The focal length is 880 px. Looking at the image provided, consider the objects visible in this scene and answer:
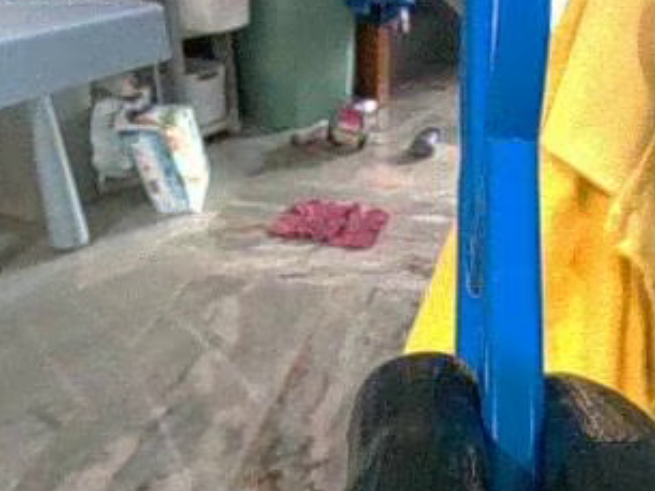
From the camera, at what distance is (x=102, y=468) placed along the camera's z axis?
1.267m

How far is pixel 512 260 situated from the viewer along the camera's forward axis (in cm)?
8.5

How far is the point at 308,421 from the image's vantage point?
135.7cm

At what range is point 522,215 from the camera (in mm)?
86

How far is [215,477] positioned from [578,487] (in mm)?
1229

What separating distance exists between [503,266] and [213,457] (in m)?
1.247

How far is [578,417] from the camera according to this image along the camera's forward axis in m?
0.076

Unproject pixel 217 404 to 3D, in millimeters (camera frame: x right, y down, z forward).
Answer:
(-172, 254, 1405)

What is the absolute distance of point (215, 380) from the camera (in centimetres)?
147.1

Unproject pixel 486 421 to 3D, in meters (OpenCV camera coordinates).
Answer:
(0.014, 0.016, 0.078)

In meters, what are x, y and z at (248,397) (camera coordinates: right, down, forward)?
(-0.126, 0.247, 1.422)

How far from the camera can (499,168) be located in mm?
89

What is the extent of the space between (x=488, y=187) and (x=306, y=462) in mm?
1222

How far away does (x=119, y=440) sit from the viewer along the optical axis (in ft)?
4.344

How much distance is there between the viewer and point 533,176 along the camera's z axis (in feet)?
0.289
